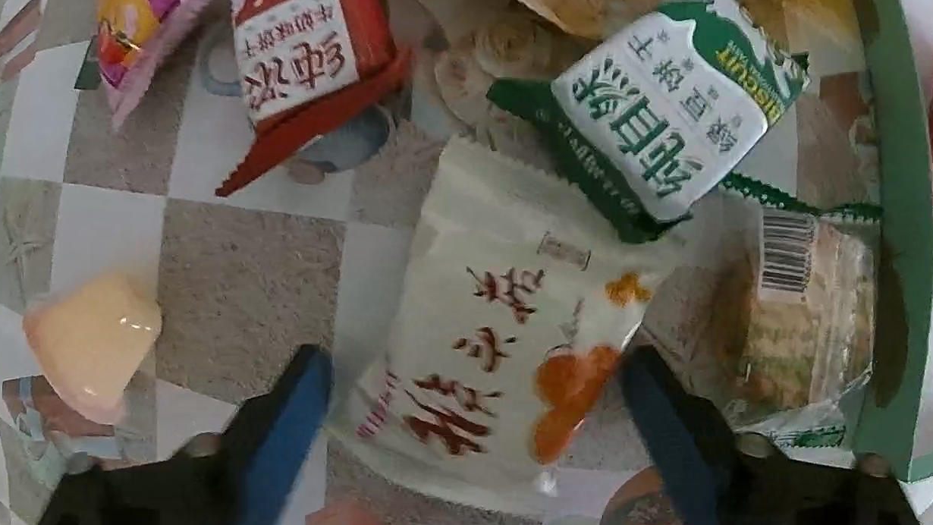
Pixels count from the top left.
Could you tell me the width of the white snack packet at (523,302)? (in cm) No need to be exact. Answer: 5
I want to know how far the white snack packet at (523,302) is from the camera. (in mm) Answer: 103
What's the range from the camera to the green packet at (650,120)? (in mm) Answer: 95
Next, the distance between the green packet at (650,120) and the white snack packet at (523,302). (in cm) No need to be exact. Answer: 5
